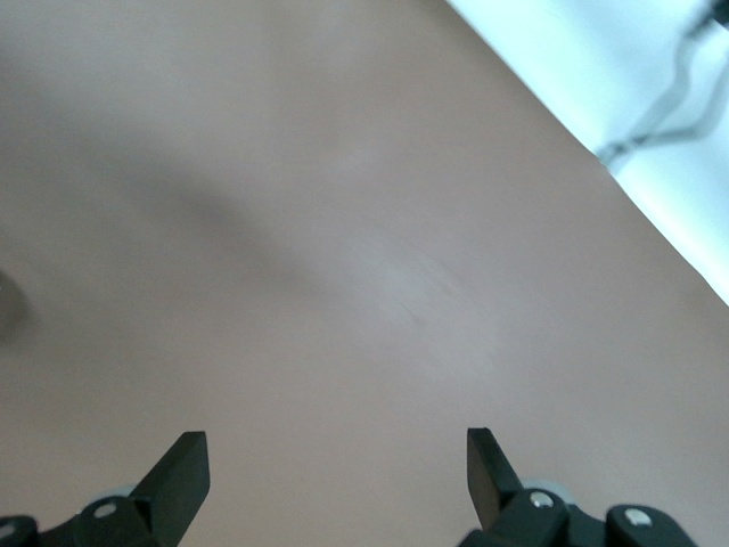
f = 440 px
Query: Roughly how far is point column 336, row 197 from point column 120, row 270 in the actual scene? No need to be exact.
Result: 24 cm.
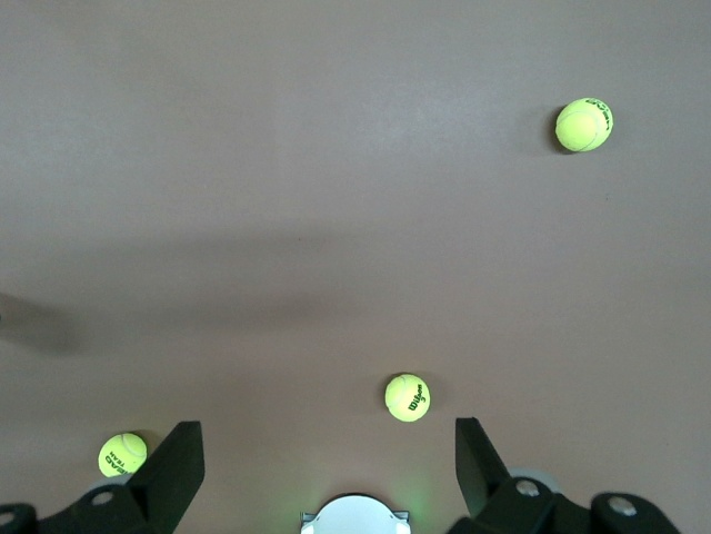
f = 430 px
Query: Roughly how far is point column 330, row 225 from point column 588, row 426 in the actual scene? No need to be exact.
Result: 54 cm.
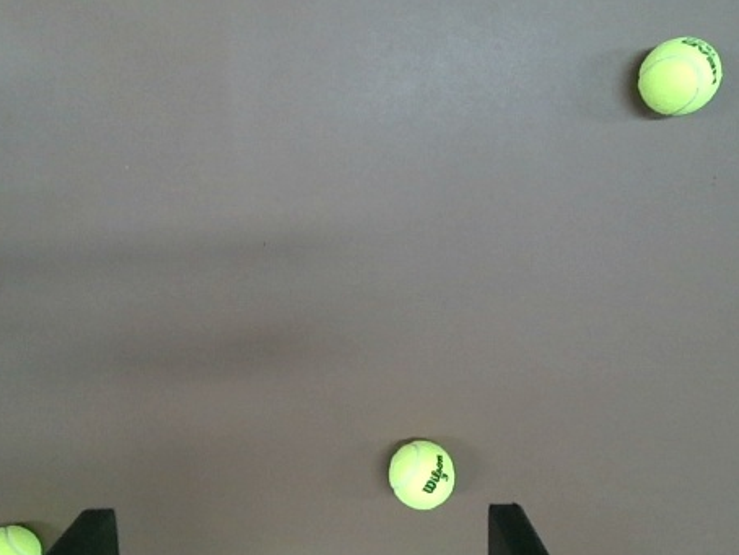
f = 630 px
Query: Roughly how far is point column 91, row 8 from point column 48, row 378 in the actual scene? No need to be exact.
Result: 38 cm.
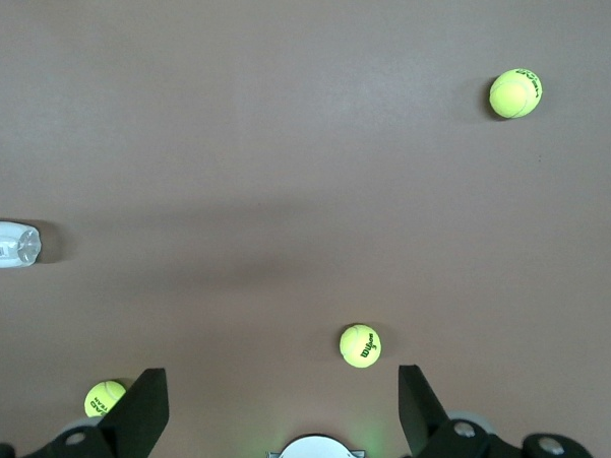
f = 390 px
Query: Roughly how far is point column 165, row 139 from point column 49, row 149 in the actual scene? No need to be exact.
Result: 19 cm.
